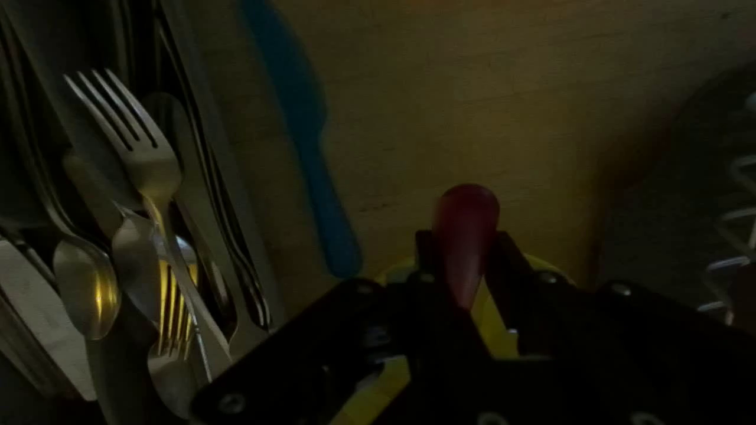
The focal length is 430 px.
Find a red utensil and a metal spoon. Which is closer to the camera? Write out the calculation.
Red utensil: at (468, 203), depth ≈ 15.4 cm
Metal spoon: at (86, 290), depth ≈ 25.2 cm
Depths: 15.4 < 25.2
Answer: red utensil
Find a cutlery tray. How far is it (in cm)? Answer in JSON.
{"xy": [230, 172], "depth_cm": 20.2}
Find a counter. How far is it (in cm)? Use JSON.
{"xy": [414, 118], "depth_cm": 23.9}
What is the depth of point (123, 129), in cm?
19.5
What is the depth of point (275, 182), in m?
0.25
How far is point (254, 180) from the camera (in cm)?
24.8
